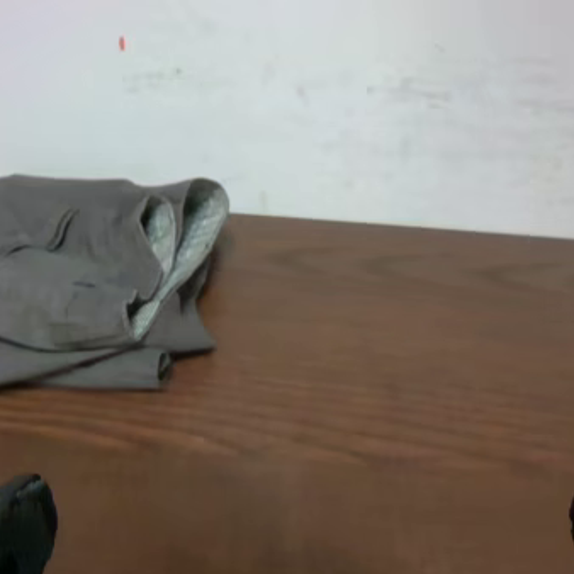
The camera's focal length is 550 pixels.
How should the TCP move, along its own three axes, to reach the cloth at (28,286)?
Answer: Left: 7.3 inches, down: 2.8 inches, forward: 9.9 inches.
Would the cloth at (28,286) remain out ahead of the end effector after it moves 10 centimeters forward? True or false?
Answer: True.
